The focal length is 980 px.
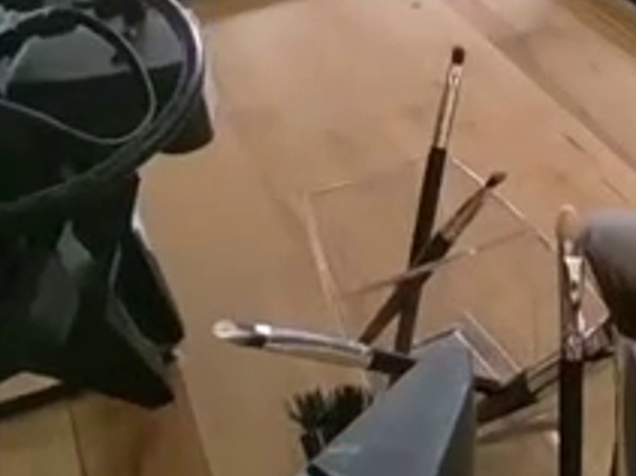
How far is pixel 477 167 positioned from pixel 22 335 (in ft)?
0.822

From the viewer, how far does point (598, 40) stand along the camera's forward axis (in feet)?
1.822

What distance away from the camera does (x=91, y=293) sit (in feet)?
1.095

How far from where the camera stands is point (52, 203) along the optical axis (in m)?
0.304

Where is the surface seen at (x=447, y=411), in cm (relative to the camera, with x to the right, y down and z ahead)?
(1.2, 1.5, 8.5)

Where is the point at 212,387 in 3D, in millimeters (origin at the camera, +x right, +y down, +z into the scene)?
(-39, 58, 395)

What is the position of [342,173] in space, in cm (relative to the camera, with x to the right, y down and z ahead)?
(1.4, -3.3, 49.7)

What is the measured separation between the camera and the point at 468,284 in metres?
0.410

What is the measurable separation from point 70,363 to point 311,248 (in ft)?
0.488

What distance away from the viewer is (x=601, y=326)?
0.236 m

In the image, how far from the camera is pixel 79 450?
384 millimetres

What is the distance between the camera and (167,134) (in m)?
0.305

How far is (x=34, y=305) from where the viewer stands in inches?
11.89

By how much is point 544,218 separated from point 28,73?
23.1 centimetres

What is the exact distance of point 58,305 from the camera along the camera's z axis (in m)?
0.311

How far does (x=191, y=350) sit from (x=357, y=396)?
0.200m

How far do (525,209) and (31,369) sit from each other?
0.232 metres
